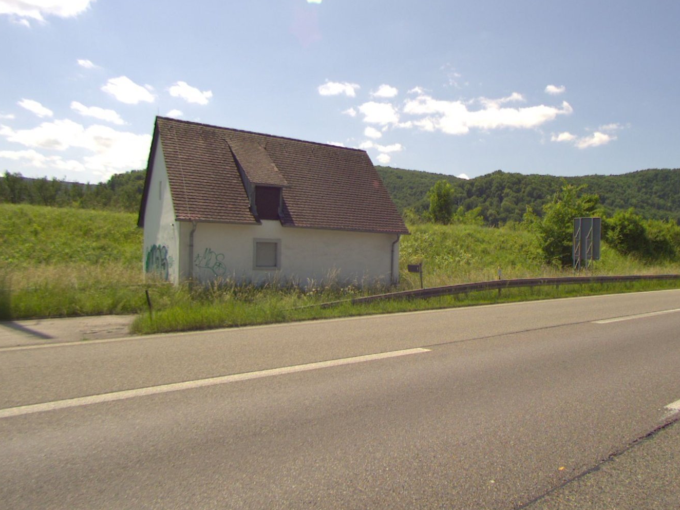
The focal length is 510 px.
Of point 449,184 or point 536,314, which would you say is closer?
point 536,314

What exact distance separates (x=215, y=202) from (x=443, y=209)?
27.4 metres

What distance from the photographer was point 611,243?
38.1 metres

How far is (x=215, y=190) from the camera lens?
65.7 feet

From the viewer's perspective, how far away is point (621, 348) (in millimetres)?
8275

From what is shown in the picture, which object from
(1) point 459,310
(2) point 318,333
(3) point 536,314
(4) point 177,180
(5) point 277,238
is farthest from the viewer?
(5) point 277,238

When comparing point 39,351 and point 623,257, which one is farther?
point 623,257

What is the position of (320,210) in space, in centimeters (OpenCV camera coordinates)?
(-81, -185, 2189)

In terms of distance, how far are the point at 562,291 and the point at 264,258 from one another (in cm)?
1207

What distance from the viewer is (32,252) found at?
81.8ft

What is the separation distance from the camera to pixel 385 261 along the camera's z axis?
23610 millimetres

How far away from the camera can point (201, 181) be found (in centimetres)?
2002

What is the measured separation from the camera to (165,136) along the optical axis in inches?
821

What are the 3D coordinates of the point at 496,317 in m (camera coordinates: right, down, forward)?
(3.99, 1.53, 12.70)

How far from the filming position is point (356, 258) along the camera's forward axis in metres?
22.7

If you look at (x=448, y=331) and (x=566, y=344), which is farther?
(x=448, y=331)

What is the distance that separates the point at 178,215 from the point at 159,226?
12.2 ft

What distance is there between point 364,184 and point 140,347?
56.1ft

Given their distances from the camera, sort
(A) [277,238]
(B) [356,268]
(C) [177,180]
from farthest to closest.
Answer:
(B) [356,268] > (A) [277,238] > (C) [177,180]

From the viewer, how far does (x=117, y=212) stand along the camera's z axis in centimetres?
3049

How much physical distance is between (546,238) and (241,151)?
20.2 m

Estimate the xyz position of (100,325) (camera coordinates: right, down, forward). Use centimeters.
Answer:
(-559, 160, 1237)

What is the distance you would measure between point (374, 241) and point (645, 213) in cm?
2754
